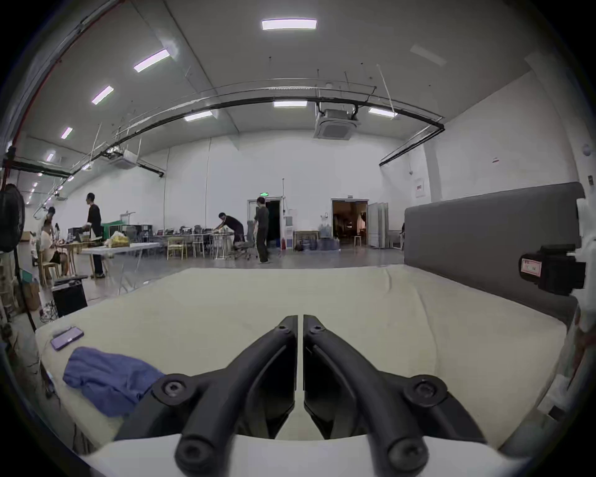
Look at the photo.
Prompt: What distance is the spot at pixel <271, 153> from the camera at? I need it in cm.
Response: It's 693.0 cm away.

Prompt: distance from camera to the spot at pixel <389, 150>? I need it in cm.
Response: Depth: 700.3 cm.

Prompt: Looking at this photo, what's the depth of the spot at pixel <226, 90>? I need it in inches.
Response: The spot at pixel <226, 90> sits about 150.6 in away.

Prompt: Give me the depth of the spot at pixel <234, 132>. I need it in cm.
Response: Its depth is about 619.9 cm.

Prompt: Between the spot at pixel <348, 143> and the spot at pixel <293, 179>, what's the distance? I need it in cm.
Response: Best guess: 304.5 cm.

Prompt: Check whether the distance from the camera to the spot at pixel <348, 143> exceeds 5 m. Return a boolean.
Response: True

